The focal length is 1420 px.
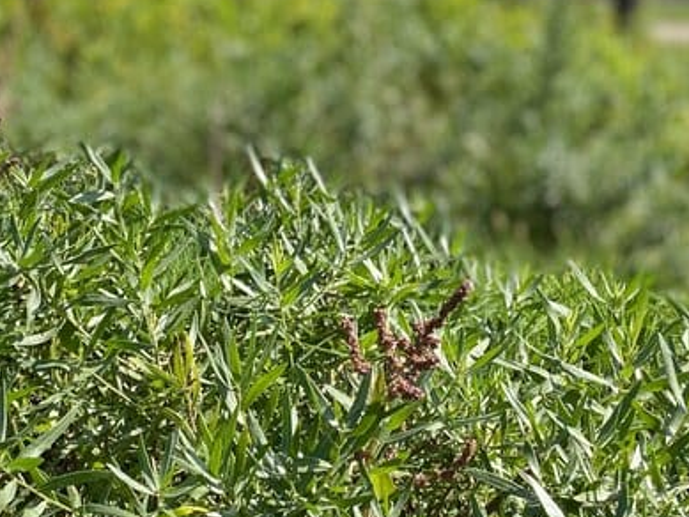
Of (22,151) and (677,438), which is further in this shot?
(22,151)

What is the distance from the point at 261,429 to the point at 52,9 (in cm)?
653

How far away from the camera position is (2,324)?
1.42 m

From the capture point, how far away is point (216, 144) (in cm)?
505

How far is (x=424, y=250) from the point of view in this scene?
1.79m

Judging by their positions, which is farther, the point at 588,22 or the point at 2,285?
the point at 588,22

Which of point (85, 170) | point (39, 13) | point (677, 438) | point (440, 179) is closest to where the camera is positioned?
point (677, 438)

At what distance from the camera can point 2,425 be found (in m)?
1.26

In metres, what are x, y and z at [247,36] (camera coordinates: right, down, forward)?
(-0.43, -0.99, 6.27)

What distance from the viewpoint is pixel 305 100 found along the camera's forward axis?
5.36 meters

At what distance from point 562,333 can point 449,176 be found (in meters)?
3.80

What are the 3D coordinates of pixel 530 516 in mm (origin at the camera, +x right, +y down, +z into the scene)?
(167, 231, 1297)

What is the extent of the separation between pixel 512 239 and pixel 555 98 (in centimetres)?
76

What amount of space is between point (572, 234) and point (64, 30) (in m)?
3.14

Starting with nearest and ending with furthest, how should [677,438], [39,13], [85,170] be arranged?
[677,438], [85,170], [39,13]

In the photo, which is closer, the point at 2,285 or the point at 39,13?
the point at 2,285

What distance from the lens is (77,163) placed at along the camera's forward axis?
158 cm

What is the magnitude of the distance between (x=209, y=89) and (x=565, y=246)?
1.53 metres

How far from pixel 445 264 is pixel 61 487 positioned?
22.7 inches

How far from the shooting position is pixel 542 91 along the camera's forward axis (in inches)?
220

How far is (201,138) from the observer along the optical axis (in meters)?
5.39

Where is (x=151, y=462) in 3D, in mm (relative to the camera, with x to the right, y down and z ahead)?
(-171, 180, 1270)

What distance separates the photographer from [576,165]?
5054mm
